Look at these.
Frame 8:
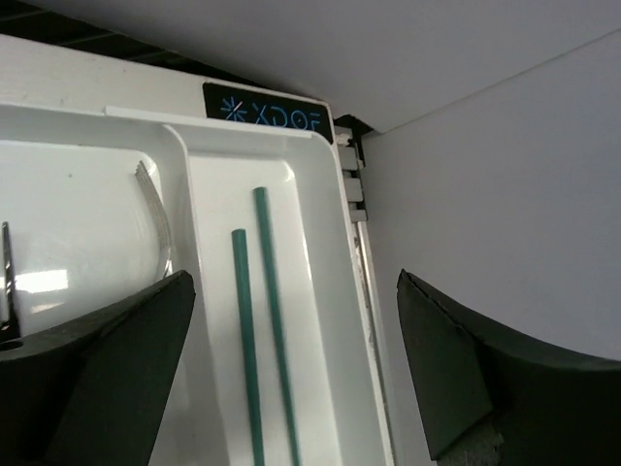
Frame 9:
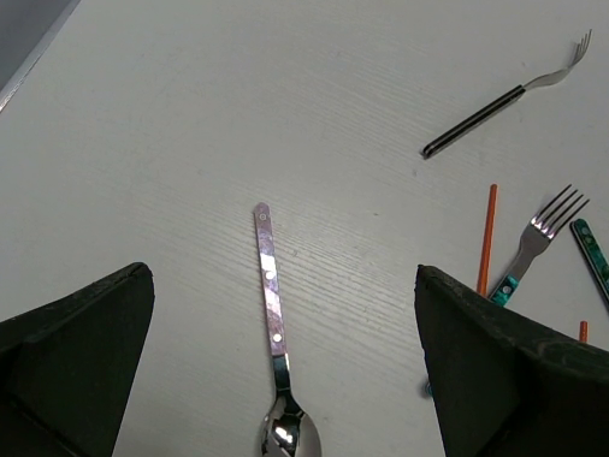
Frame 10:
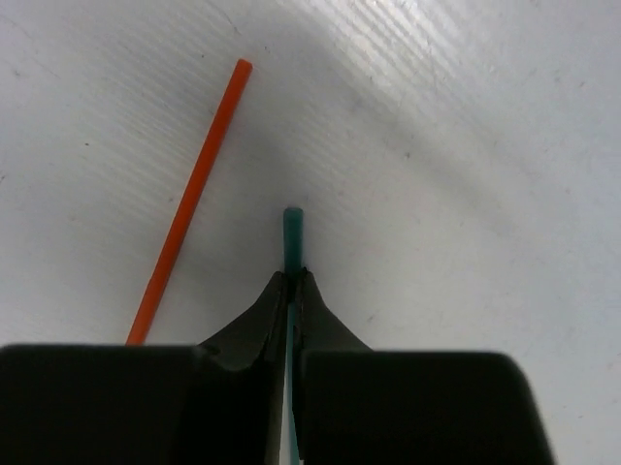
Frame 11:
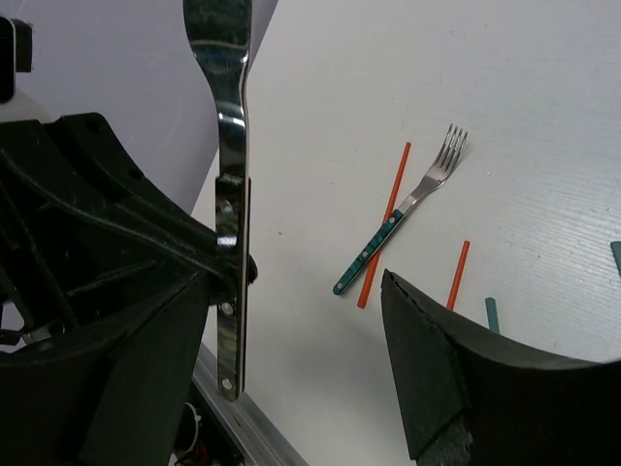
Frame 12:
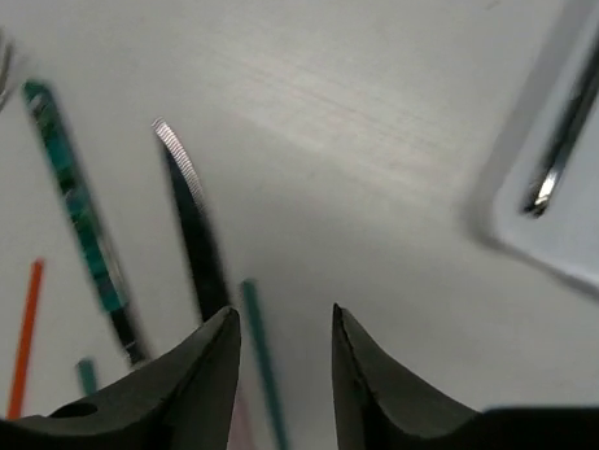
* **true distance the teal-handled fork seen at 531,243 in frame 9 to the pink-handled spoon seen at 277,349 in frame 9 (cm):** 23.0
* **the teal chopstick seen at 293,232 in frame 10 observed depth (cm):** 13.7
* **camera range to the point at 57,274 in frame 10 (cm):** 14.3
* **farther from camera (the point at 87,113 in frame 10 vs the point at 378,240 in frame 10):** point at 378,240 in frame 10
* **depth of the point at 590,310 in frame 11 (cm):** 27.7
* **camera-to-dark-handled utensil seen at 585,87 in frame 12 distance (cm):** 23.8
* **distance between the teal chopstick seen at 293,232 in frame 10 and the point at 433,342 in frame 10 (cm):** 8.2
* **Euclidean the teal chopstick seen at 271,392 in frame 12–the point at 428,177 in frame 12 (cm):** 13.5
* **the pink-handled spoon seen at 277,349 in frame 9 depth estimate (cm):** 34.5
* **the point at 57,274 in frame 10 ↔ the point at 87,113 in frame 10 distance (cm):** 6.5
